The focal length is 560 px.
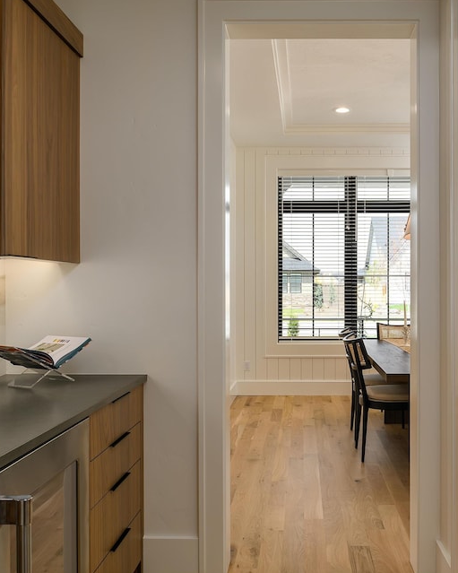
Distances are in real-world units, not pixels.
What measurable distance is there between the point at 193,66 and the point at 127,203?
656mm

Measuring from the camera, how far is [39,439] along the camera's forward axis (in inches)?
56.5

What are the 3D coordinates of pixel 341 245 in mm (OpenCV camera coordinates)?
(1309, -481, 6457)

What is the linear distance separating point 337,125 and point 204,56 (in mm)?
3683

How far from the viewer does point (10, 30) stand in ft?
6.18

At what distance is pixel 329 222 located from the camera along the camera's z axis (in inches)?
255

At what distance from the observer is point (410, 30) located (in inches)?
96.1

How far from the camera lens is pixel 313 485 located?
351cm

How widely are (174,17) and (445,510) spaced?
7.78 ft

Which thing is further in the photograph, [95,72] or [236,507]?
[236,507]

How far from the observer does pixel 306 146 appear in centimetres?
637

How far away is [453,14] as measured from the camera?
6.98ft

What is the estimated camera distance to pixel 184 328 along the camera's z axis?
2430 millimetres

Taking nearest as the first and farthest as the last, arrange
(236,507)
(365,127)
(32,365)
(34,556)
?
(34,556)
(32,365)
(236,507)
(365,127)

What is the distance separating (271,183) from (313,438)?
3079mm

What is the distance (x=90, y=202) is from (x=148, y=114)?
0.46 metres

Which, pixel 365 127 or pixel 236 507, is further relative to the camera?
pixel 365 127

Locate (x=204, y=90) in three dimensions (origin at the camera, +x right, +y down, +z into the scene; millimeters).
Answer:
(-103, -848, 2424)

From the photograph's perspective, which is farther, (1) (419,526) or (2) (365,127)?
(2) (365,127)

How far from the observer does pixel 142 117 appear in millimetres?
2460

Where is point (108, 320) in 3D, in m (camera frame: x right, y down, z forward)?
(-0.53, 0.15, 2.46)

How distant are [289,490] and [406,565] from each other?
106 cm

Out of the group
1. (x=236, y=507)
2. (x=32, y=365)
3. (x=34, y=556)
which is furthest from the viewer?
(x=236, y=507)
